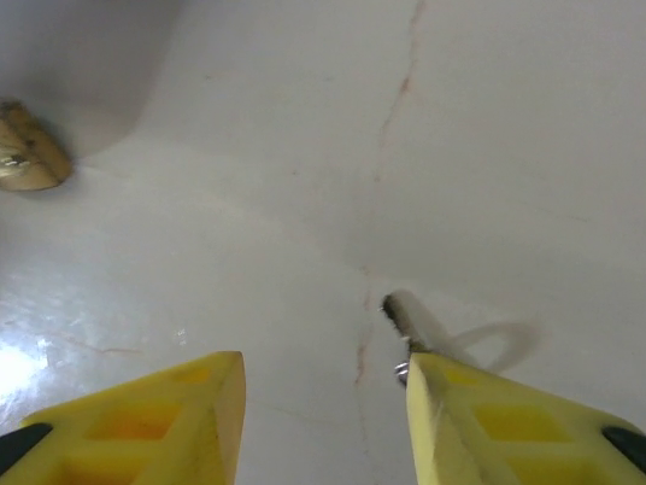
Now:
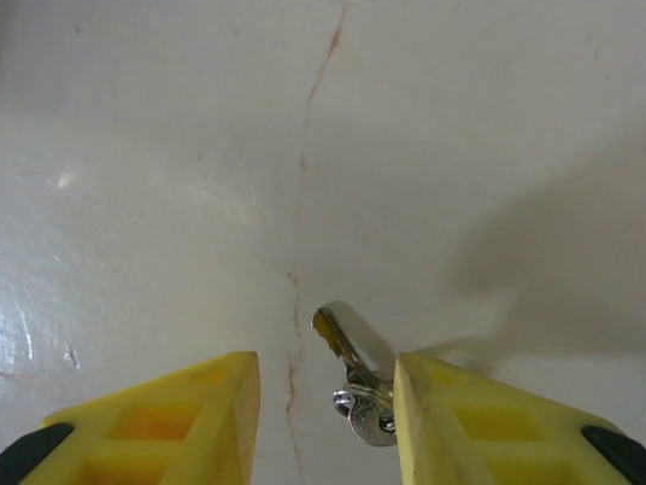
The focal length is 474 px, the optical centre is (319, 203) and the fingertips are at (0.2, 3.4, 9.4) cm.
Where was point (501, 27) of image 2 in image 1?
[532, 75]
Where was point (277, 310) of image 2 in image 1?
[352, 297]
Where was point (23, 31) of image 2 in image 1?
[167, 79]
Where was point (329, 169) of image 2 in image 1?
[397, 183]
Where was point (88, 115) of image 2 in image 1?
[209, 140]
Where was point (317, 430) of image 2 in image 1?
[380, 401]
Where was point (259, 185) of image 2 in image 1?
[341, 195]
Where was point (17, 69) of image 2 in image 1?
[159, 106]
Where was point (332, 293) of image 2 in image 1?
[398, 283]
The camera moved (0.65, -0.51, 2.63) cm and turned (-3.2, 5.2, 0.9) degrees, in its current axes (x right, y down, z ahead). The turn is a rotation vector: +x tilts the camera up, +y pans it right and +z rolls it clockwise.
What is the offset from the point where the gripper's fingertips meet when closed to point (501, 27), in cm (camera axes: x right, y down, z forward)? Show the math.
In image 1: (532, 75)
Lens distortion: small
With the camera's turn undone = (532, 75) rotated by (3.2, -5.2, -0.9) degrees = (483, 48)
Parallax in y = 48 - 27 = 21 px
Pixels from centre = 48 - 203 = -155 px
Depth = (focal length · move down - pixels from centre · move ahead) / parallax = (474 · (-0.51) - (-155) · 2.63) / 21 = (-241.74 - (-407.65)) / 21 = 165.91 / 21 = 7.9 cm
Right of the camera = (x - centre x) · depth / focal length = (501 - 319) · 7.9 / 474 = 3.0 cm
Down from the camera = (y - centre y) · depth / focal length = (27 - 203) · 7.9 / 474 = -2.9 cm
Offset = (right, down, depth) - fingertips = (3.0, -2.9, 7.9) - (0.2, 3.4, 9.4) = (2.8, -6.3, -1.5) cm
Would the fingertips close on that exact spot? no
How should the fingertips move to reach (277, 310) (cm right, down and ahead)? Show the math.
In image 1: (352, 297)
Lens distortion: small
With the camera's turn undone = (352, 297) rotated by (3.2, -5.2, -0.9) degrees = (310, 269)
Parallax in y = 269 - 310 = -41 px
Pixels from centre = 269 - 203 = 66 px
Depth = (focal length · move down - pixels from centre · move ahead) / parallax = (474 · (-0.51) - 66 · 2.63) / (-41) = (-241.74 - 173.58) / (-41) = -415.32 / (-41) = 10.1 cm
Right of the camera = (x - centre x) · depth / focal length = (277 - 319) · 10.1 / 474 = -0.9 cm
Down from the camera = (y - centre y) · depth / focal length = (310 - 203) · 10.1 / 474 = 2.3 cm
Offset = (right, down, depth) - fingertips = (-0.9, 2.3, 10.1) - (0.2, 3.4, 9.4) = (-1.1, -1.1, 0.7) cm
Would the fingertips close on that exact spot? maybe
